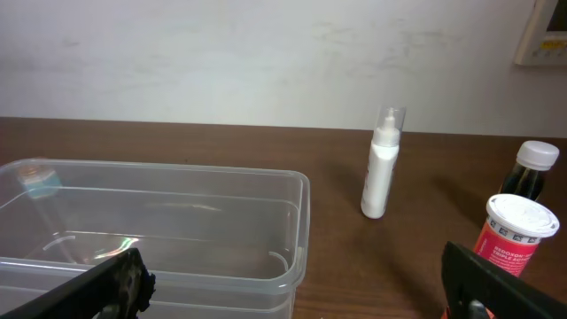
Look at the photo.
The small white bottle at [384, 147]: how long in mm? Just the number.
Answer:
137
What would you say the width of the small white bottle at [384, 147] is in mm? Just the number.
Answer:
29
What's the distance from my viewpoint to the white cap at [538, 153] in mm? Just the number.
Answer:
285
